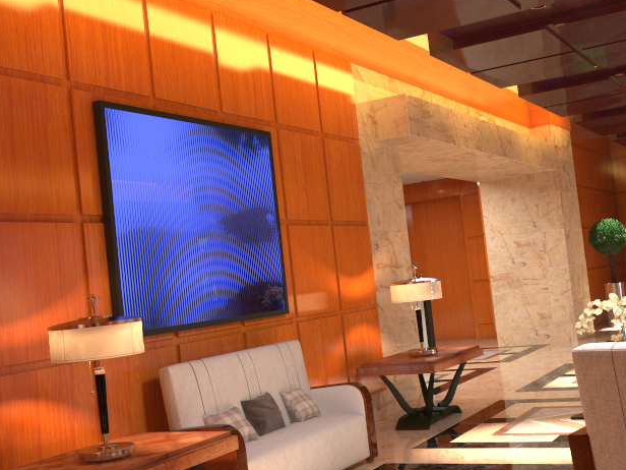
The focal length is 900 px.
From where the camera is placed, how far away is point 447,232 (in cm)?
1717

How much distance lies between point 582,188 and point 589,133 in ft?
6.38

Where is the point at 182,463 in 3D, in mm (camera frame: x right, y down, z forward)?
(-641, 1120, 4413)

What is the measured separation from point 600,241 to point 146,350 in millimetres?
12249

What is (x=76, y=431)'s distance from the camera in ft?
16.5

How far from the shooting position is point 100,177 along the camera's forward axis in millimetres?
5425

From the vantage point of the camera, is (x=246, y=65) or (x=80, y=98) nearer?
(x=80, y=98)

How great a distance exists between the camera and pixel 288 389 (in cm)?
644

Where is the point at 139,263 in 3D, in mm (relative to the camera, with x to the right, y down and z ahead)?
(-1077, 180, 5585)

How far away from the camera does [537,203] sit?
48.1 ft

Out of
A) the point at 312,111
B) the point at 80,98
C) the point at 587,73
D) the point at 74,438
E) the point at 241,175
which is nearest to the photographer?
the point at 74,438

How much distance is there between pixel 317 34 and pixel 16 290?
4.46 meters

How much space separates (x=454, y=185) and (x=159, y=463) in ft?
42.8

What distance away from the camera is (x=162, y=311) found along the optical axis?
5723 millimetres

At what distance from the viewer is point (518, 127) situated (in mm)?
14173

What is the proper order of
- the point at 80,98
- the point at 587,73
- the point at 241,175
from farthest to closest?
the point at 587,73 > the point at 241,175 > the point at 80,98

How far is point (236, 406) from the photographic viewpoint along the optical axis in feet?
19.0

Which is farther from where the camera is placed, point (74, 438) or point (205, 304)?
point (205, 304)

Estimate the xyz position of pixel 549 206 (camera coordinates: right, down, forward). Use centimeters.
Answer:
(381, -47, 1458)

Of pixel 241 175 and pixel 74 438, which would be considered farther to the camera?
pixel 241 175

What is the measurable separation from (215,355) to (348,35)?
3988 millimetres

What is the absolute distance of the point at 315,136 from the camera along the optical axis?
7976mm

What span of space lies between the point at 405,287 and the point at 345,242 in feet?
2.44
